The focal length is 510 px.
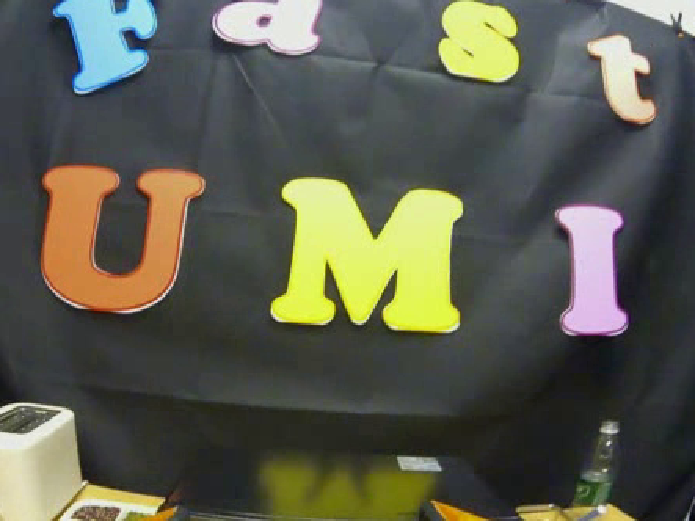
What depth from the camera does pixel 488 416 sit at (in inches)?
33.36

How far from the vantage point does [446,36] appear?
0.994m

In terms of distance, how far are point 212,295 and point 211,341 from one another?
0.295 feet

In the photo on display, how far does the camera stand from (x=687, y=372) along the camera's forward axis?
34.71 inches

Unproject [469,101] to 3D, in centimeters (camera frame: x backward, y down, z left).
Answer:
(-97.1, -37.6, -25.5)

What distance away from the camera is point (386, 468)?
510 millimetres

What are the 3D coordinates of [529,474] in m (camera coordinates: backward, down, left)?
(-0.837, 0.458, -0.358)

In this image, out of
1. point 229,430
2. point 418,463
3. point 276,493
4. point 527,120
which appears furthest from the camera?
point 527,120

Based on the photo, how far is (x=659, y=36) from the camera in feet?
3.383

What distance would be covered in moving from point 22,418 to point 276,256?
520 millimetres

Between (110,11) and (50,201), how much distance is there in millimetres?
520

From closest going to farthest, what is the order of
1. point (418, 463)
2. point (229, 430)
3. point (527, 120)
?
1. point (418, 463)
2. point (229, 430)
3. point (527, 120)

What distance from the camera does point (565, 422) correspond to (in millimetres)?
858

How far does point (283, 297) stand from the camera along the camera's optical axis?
0.858 m

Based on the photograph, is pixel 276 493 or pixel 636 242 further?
pixel 636 242

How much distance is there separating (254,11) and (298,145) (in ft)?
1.244

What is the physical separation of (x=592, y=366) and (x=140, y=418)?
858 mm

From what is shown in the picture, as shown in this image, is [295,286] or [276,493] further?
[295,286]

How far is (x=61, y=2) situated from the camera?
0.871 meters

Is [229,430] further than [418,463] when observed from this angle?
Yes

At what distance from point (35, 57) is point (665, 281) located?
57.27 inches

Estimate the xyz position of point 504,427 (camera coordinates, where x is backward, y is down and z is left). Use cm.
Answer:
(-85.4, 34.7, -29.7)

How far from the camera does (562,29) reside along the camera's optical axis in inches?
40.70
